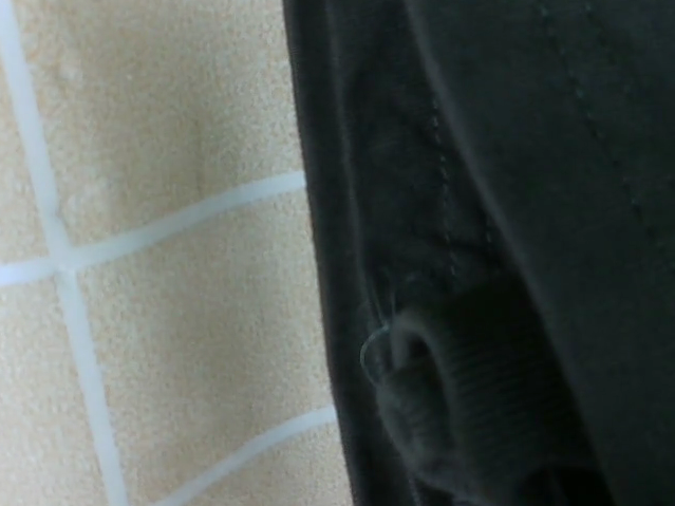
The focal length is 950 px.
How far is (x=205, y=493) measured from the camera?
5.94 inches

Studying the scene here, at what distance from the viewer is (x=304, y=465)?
0.502 ft

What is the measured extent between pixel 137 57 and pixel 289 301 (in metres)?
0.042

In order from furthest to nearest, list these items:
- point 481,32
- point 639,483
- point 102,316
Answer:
point 102,316 → point 481,32 → point 639,483

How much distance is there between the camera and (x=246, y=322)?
5.66 inches

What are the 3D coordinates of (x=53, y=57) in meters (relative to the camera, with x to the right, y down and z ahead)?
(-0.038, -0.026, 0.128)

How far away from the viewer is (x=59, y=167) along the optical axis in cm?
13.2

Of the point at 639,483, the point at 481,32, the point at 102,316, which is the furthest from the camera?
the point at 102,316

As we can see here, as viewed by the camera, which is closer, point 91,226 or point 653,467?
point 653,467

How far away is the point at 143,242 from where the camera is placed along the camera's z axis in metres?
0.137

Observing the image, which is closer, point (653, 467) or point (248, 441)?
point (653, 467)

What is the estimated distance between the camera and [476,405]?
0.326 ft

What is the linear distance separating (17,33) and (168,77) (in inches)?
0.80

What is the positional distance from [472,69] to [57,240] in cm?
6.3

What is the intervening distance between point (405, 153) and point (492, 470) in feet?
0.168

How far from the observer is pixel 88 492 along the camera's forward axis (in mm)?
147

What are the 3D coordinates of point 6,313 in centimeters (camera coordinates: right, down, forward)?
(-4.8, 0.9, 13.6)

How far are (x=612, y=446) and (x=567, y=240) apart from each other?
0.023 metres

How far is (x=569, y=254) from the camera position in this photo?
0.102 m

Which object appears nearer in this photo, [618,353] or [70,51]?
[618,353]

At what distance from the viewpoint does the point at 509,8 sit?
0.118 metres

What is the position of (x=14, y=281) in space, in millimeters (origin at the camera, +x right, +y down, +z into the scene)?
(-47, 4, 135)
